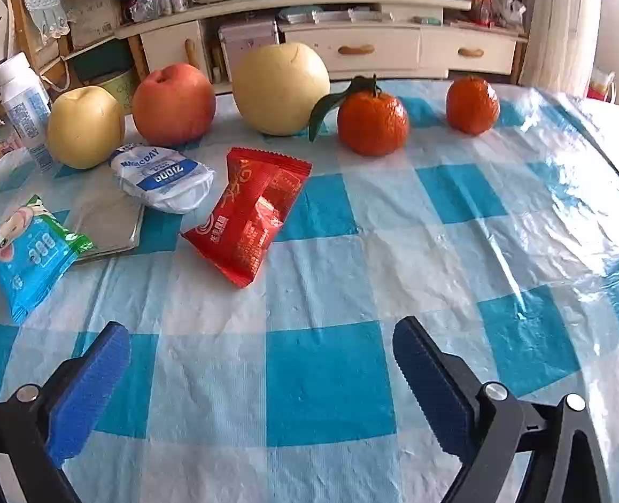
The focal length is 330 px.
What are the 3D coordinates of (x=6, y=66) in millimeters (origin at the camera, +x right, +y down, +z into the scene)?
(-287, -179, 174)

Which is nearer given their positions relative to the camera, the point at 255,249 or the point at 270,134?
the point at 255,249

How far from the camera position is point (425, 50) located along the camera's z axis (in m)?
1.10

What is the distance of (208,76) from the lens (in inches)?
43.92

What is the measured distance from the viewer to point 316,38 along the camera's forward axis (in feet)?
3.41

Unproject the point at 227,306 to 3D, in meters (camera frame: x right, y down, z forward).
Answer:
(-0.042, 0.029, 0.164)

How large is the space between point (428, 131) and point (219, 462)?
11.00 inches

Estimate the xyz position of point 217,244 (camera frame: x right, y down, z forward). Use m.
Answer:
(-0.050, -0.004, 0.172)

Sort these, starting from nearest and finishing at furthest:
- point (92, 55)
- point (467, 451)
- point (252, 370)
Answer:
1. point (467, 451)
2. point (252, 370)
3. point (92, 55)

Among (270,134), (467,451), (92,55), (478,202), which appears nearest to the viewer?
(467,451)

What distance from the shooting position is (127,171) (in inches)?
8.07

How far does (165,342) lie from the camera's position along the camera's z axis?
0.15 meters

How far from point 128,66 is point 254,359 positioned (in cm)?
142.6

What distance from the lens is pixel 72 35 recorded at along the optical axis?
906 mm

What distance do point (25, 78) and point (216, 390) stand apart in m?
0.33

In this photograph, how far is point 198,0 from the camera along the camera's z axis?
905 millimetres

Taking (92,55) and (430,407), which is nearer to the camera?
(430,407)

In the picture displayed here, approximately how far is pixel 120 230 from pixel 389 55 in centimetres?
128.5

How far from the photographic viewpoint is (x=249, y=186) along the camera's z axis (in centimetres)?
17.6

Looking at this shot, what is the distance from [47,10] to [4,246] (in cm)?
125.2

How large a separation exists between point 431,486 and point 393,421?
0.04 meters

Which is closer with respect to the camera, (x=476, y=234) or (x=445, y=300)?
(x=445, y=300)

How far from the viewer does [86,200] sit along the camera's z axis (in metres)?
0.23
